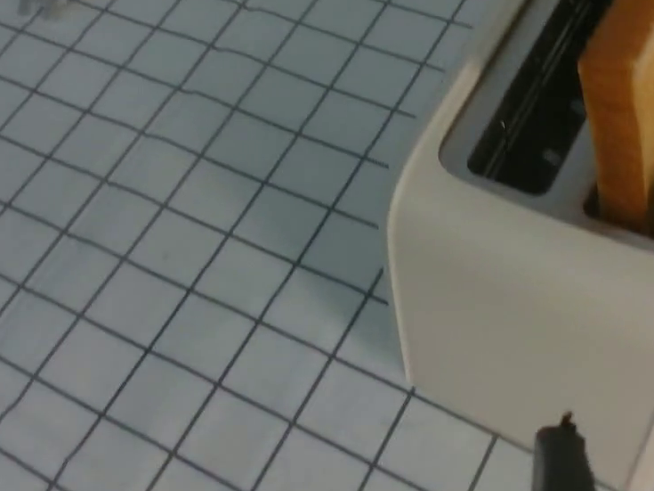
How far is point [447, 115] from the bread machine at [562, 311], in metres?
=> 0.082 m.
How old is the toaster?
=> Can't tell from the photo.
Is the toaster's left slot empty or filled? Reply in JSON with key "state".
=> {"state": "empty"}
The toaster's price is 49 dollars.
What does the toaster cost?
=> 49 dollars
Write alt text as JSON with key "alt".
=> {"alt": "A white toaster holding bread on a white surface with a dark grid pattern"}
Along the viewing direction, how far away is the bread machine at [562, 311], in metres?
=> 0.248 m.
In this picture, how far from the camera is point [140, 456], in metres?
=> 0.428 m.
